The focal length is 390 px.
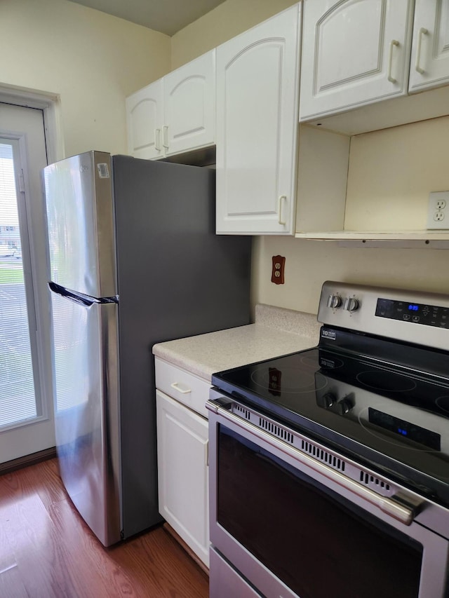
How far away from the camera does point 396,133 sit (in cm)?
132

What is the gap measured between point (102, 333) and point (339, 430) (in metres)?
0.95

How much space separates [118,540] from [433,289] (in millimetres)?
1617

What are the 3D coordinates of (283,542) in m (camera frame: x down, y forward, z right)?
(0.64, 1.02, 0.16)

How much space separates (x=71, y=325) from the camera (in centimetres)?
167

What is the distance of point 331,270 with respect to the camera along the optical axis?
5.21 ft

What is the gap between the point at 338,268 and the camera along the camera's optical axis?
1.56 metres

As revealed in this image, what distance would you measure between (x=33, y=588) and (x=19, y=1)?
2531 mm

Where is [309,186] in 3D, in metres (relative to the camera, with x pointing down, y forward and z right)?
(-0.40, 1.35, 0.30)

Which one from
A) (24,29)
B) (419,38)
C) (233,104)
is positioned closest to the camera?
(419,38)

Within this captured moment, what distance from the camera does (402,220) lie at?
1.33 m

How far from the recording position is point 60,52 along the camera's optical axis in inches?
77.4

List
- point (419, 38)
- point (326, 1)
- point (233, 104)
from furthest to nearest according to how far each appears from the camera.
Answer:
point (233, 104) > point (326, 1) > point (419, 38)

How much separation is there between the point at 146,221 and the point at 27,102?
1.13 m

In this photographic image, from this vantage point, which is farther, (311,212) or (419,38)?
(311,212)

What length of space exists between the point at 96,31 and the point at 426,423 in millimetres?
2369

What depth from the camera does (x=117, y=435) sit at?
1.55 metres

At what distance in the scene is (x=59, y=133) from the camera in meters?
2.03

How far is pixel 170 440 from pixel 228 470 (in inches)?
16.9

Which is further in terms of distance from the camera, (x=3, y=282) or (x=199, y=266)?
(x=3, y=282)

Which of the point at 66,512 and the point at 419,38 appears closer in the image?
the point at 419,38

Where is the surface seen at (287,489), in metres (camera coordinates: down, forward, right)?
(0.49, 0.99, 0.16)

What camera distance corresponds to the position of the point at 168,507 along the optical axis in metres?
1.64
